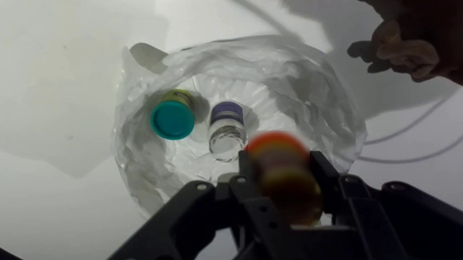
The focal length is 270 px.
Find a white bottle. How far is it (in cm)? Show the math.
Pixel: (226, 130)
Edges: (208, 132), (245, 130)
Apparent span = sqrt((245 - 208)^2 + (132 - 130)^2) = 37 px
Real span: about 4.2 cm
Depth = focal length * real span / apparent span = 270 * 4.2 / 37 = 30.6 cm
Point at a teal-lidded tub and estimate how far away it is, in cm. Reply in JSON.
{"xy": [173, 119], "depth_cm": 30.7}
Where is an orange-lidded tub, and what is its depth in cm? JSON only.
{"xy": [284, 180], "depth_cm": 13.3}
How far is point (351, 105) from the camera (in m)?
0.31
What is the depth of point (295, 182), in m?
0.13
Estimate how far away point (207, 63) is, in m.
0.28
